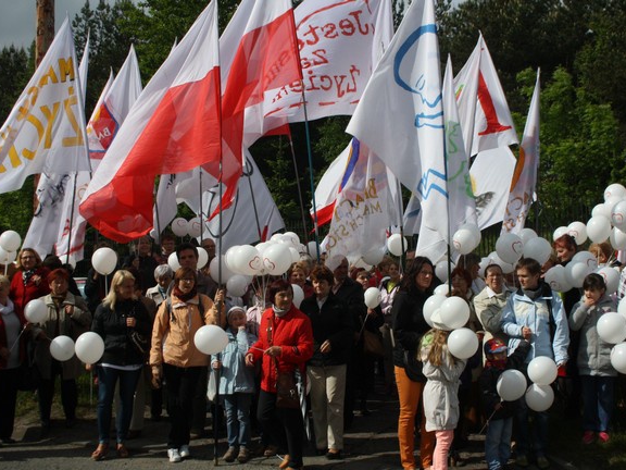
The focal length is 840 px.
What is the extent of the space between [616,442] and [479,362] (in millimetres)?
1428

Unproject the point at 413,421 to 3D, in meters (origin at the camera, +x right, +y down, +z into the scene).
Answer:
(0.89, 1.65, 7.39)

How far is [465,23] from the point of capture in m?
36.8

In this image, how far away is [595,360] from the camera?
25.5ft

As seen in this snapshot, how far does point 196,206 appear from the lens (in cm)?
1221

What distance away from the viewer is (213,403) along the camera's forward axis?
8447 mm

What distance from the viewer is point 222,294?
25.3 feet

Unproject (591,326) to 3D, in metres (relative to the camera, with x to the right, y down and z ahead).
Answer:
(2.62, 0.86, 7.83)

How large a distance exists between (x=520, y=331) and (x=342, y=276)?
2.45 meters

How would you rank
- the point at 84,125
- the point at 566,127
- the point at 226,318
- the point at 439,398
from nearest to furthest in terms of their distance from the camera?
the point at 439,398, the point at 226,318, the point at 84,125, the point at 566,127

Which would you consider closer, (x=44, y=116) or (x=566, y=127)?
(x=44, y=116)

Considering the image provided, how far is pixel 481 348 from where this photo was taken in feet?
25.7

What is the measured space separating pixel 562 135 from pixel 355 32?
20131 millimetres

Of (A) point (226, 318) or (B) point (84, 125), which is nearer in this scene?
(A) point (226, 318)

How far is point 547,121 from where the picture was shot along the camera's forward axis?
94.1 ft

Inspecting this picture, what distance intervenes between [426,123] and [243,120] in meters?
2.45

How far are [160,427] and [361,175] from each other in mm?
3617

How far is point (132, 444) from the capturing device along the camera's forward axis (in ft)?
28.2

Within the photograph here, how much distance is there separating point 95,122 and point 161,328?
5592 mm

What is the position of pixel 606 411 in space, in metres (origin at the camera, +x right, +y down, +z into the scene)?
(2.76, 1.66, 7.80)

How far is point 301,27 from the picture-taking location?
10.5 m

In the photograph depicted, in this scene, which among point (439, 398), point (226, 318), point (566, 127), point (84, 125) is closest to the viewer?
point (439, 398)
